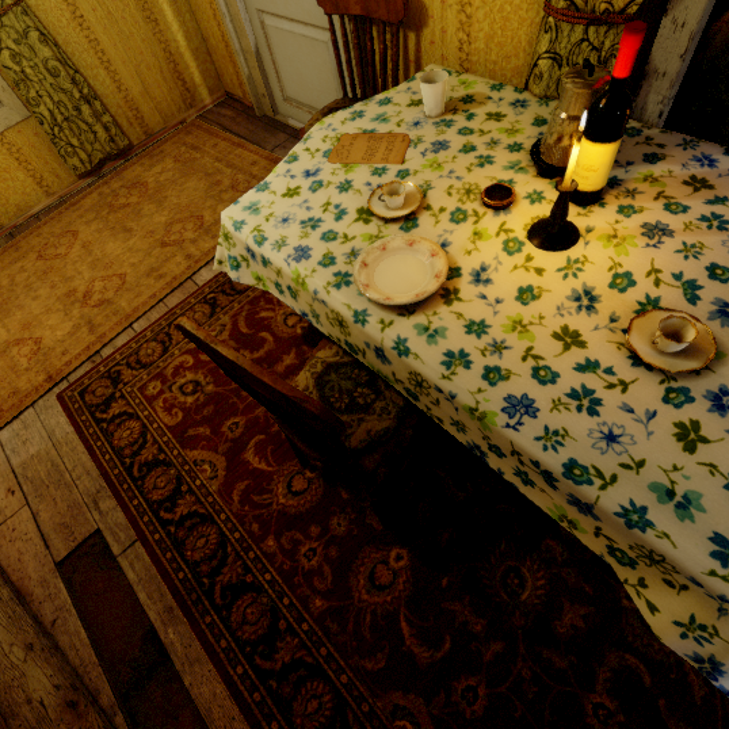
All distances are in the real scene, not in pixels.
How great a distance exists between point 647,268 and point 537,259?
0.30 metres

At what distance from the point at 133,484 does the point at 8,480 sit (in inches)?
29.6

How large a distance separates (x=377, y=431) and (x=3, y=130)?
3.73 metres

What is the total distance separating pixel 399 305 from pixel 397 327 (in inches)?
3.3

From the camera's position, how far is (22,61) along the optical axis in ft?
9.65

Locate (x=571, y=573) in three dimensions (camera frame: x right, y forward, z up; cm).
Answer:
(78, 163, -79)

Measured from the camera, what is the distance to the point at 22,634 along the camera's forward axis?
1.78 metres

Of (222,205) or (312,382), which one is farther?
(222,205)

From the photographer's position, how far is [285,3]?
282 cm

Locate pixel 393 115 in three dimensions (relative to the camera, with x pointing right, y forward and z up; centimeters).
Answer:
(12, 190, 107)

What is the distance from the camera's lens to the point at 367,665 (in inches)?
61.8

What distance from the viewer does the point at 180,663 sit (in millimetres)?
1676

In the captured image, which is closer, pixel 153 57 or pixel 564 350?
pixel 564 350

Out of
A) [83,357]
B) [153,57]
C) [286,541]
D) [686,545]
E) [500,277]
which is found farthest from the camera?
[153,57]

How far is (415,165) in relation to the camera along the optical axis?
1686mm

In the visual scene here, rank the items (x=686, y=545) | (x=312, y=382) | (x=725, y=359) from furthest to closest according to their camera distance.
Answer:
(x=312, y=382) → (x=725, y=359) → (x=686, y=545)

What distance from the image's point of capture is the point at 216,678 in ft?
5.35

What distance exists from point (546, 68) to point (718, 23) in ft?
1.70

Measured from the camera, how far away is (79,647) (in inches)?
69.5

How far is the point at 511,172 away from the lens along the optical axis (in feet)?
5.17

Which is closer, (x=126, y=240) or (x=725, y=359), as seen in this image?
(x=725, y=359)

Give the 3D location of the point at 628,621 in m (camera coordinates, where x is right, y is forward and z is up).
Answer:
(0.93, 1.53, -0.91)

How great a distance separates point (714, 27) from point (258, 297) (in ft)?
7.44
